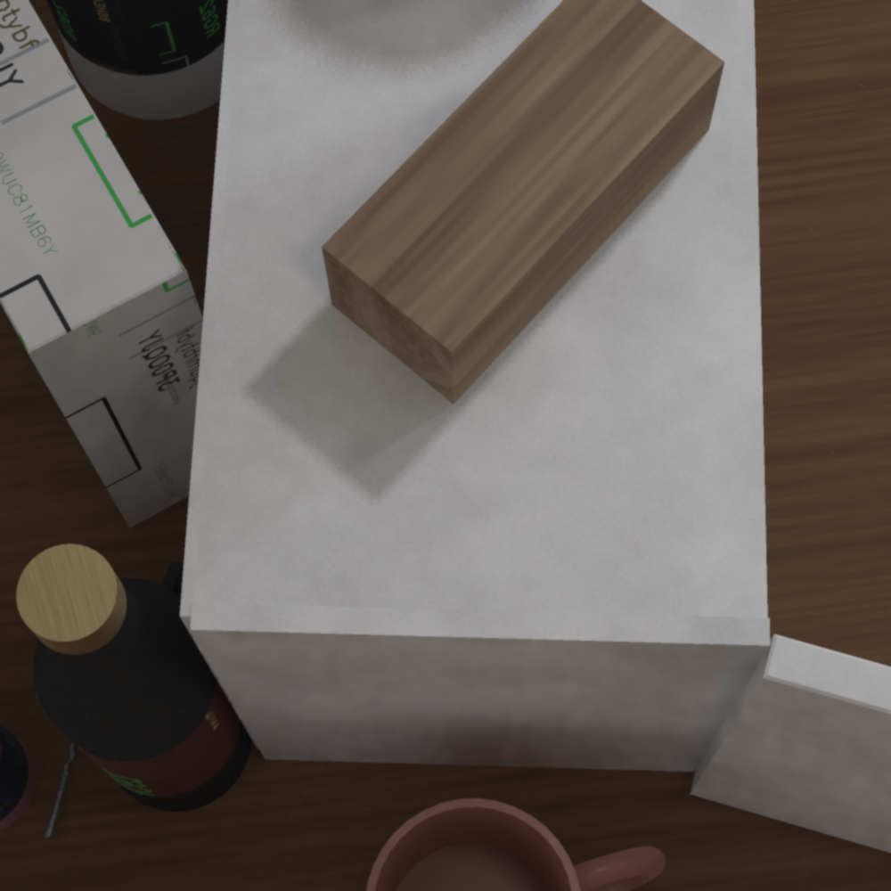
**The bottle at (129, 681) is how far from the camera? Use centimeters. Digits only.**
63.3

**depth of the block at (521, 186)
Use centimeters. Digits only.**
58.9

**What's the camera depth reading for the mug at (497, 854)? Use centimeters. Digits only.**
78.0

